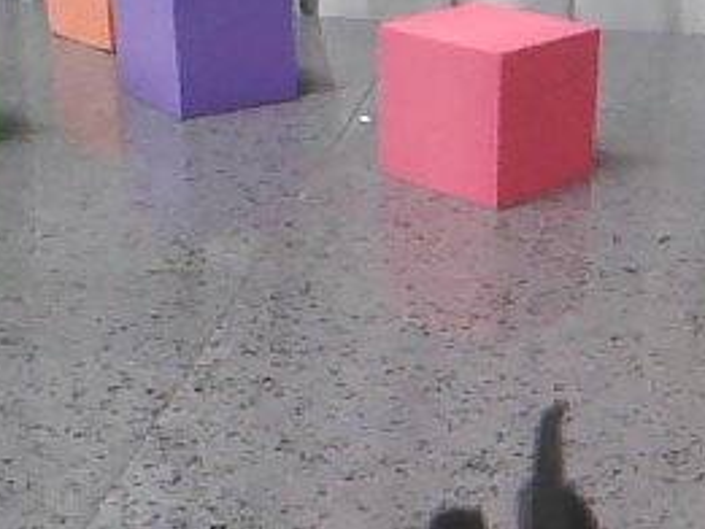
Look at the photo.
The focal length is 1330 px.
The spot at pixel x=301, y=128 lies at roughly 583 millimetres from the camera.
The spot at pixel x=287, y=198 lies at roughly 501 millimetres from the camera.
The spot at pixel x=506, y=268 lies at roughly 439 millimetres from the camera.
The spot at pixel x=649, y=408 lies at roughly 349 millimetres from the camera.
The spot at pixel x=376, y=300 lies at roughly 416 millimetres from the camera.
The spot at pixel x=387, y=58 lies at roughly 507 millimetres from the camera.
